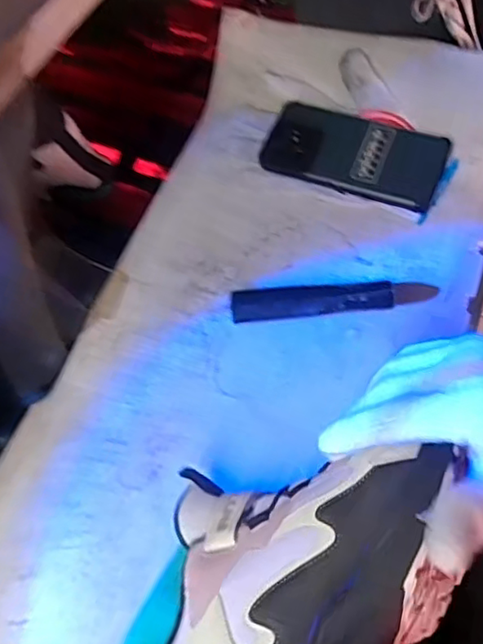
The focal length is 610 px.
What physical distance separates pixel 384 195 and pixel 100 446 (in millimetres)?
309

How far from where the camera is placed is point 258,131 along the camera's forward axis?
58.8 centimetres

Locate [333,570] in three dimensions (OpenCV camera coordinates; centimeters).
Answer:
(5.2, 13.4, 33.3)

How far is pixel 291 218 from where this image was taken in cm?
54.1

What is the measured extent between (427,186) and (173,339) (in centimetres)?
26.0

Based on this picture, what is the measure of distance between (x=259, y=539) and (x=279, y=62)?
448mm

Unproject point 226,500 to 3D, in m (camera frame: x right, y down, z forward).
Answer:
(-0.007, 0.113, 0.400)

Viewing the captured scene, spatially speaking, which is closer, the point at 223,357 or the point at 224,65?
the point at 223,357

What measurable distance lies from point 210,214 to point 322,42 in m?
0.21

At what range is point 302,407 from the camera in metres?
0.46

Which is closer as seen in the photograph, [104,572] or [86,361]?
[104,572]

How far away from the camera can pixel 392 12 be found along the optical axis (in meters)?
0.54

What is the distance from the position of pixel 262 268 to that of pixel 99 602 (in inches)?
10.78

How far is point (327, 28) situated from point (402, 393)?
404 millimetres

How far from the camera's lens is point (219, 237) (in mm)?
543

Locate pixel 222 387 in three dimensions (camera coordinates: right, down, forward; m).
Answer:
(-0.012, 0.049, 0.482)

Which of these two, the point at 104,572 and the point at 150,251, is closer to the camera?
the point at 104,572

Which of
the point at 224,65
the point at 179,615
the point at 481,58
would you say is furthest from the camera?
the point at 224,65

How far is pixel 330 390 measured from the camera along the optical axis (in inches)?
18.35

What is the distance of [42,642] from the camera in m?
0.42

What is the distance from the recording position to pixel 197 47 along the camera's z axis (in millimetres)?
746

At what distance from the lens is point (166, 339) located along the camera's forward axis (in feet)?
1.66

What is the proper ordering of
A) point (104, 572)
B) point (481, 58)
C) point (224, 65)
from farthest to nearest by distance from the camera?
point (224, 65), point (481, 58), point (104, 572)
